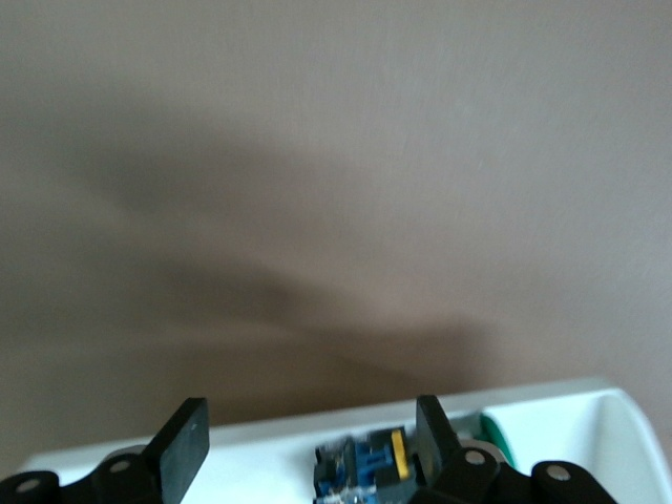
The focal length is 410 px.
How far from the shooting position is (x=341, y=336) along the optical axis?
0.248 metres

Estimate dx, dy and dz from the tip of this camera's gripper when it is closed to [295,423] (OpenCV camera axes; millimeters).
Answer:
(-10, 16, 27)

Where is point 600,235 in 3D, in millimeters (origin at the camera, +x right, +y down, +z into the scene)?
(155, -12, 239)

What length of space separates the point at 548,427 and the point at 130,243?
253 mm

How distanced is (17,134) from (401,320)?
22.6 centimetres

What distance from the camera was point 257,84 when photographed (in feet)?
0.658

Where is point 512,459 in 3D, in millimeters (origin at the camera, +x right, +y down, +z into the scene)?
(70, 82, 163)

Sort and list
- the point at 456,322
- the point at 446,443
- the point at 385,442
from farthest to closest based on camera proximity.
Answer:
the point at 456,322 > the point at 385,442 > the point at 446,443

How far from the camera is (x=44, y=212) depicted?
21.3cm

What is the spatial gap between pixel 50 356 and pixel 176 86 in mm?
174

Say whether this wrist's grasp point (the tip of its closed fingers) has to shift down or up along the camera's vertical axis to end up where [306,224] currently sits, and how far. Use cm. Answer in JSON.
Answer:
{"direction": "up", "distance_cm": 8.0}

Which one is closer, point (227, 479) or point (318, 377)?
point (227, 479)

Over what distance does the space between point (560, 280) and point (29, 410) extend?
1.100 ft

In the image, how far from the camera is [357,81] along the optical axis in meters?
0.203

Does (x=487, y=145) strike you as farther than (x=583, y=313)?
No

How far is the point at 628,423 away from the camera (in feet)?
0.737

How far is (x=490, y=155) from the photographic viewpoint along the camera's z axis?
0.721 ft

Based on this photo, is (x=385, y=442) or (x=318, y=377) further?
(x=318, y=377)

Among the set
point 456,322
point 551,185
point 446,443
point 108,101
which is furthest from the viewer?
point 456,322

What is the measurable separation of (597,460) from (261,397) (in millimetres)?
202

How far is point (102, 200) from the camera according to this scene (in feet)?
0.698

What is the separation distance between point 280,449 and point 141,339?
0.356 ft

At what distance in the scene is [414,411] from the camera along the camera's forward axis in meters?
0.182

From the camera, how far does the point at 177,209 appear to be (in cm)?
21.7

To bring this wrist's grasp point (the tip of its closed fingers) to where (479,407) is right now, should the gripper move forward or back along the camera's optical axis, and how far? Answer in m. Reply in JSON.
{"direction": "forward", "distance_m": 0.027}

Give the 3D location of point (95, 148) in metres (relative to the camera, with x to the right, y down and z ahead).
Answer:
(-0.124, -0.055, 0.204)

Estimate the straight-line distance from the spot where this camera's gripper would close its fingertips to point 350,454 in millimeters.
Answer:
24
